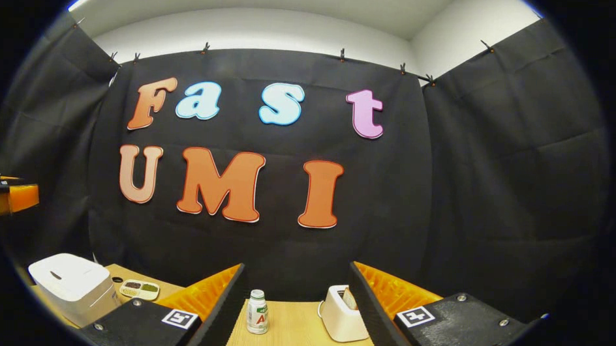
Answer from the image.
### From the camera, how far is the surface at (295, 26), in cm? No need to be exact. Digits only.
127

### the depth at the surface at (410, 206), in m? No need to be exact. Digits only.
0.87

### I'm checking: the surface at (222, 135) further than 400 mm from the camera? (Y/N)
Y

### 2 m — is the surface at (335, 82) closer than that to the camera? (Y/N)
Y

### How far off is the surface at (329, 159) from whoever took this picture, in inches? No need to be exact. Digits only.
35

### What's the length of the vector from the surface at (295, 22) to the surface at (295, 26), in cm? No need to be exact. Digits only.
7

